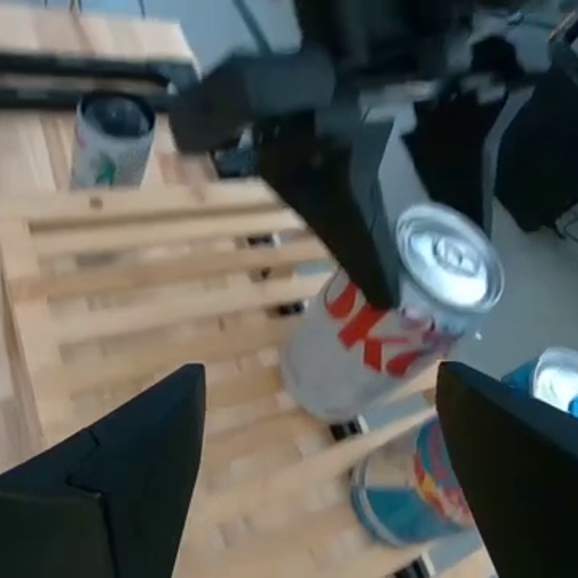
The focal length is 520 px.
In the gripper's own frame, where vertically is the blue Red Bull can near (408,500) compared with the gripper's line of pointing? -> Down by 116 millimetres
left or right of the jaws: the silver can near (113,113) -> Left
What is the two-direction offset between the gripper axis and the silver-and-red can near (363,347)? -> Right by 26 millimetres, down by 46 millimetres
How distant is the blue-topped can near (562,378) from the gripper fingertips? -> Around 125 millimetres
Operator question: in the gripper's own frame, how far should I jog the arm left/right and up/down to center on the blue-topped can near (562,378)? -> Right by 94 millimetres, down by 41 millimetres
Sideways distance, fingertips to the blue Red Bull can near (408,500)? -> Right by 48 millimetres
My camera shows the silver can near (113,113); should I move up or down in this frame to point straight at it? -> Up
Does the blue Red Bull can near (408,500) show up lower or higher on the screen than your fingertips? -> Lower
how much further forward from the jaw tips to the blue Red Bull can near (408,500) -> Around 93 millimetres
